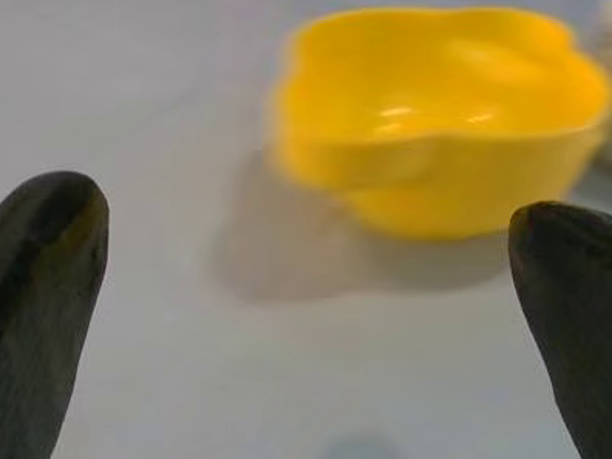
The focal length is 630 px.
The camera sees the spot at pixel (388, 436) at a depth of 164 millimetres.
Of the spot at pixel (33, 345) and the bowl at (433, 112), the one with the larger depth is the bowl at (433, 112).
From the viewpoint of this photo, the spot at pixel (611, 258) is 79 millimetres away.
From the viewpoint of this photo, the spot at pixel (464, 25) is 258 millimetres away.
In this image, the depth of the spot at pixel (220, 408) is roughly 166 millimetres.
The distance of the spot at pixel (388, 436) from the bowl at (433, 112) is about 146 millimetres.
